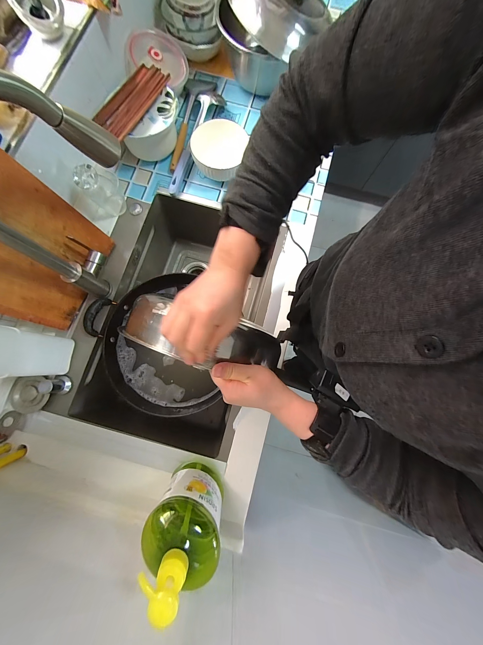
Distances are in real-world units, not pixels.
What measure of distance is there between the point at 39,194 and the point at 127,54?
1.469 ft

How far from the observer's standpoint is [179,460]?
1.691 feet

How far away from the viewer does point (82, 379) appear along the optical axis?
0.56 metres

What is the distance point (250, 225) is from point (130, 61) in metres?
0.70

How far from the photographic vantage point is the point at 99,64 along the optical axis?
53.3cm

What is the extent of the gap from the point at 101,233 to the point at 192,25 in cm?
61.4

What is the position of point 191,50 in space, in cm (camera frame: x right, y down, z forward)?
(-14.2, -76.4, 65.8)

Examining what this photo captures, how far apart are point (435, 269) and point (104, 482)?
665 millimetres

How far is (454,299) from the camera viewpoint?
5.56 inches

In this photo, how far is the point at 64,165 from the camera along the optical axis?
514 mm

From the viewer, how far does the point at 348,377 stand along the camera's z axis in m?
0.23

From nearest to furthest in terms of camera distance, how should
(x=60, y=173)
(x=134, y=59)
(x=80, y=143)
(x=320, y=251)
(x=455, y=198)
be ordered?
(x=455, y=198), (x=80, y=143), (x=60, y=173), (x=134, y=59), (x=320, y=251)

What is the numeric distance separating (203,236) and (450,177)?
728mm

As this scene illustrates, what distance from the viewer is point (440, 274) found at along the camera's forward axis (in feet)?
0.50

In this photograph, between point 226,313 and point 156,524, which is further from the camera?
point 156,524

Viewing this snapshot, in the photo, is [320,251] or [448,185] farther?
[320,251]

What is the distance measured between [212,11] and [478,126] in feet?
2.90

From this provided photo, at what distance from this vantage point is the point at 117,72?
561 millimetres

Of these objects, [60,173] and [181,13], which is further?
[181,13]

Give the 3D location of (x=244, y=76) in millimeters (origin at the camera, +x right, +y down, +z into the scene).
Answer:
(8, -675, 642)

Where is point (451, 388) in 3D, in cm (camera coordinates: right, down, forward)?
(14.5, 4.6, 16.2)

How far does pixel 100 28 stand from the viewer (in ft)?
1.63

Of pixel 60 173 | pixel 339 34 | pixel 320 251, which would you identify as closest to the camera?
pixel 339 34
